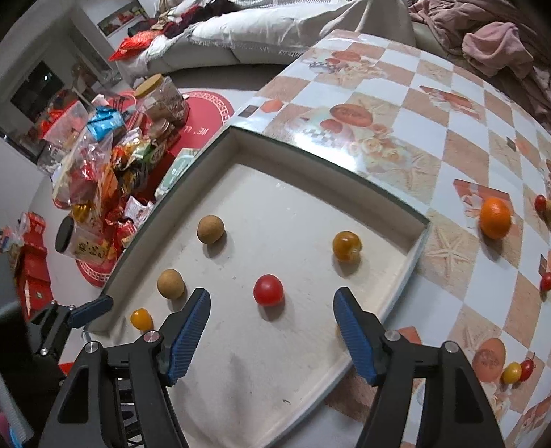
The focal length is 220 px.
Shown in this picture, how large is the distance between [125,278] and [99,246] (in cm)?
39.3

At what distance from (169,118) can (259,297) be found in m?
0.661

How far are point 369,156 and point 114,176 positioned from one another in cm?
53.4

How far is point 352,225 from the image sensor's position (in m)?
0.179

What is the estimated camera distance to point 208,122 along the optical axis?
60.2 centimetres

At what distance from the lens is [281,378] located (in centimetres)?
14.1

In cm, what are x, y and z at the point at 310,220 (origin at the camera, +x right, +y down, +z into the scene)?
(3.0, -0.3, 18.9)

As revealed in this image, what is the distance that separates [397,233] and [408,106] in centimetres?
18.3

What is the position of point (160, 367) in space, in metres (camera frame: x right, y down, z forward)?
(-0.042, 0.051, 0.060)

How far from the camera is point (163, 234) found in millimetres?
216

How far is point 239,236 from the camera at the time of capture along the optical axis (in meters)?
0.197

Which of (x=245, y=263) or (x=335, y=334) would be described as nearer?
(x=335, y=334)

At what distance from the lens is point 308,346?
14.8 centimetres

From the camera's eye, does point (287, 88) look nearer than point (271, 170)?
No

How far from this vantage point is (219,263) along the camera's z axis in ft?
0.626

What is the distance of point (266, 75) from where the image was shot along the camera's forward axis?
4.005ft

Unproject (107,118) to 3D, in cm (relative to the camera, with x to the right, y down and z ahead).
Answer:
(-57.5, -37.6, 54.1)

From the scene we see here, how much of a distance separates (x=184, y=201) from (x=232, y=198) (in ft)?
0.176

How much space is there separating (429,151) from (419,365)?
0.717ft

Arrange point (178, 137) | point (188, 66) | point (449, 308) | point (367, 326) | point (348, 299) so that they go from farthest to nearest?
1. point (188, 66)
2. point (178, 137)
3. point (449, 308)
4. point (348, 299)
5. point (367, 326)

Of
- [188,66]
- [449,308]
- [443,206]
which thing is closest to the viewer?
[449,308]

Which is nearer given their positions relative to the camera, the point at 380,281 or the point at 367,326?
the point at 367,326

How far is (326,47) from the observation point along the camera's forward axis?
0.316 meters
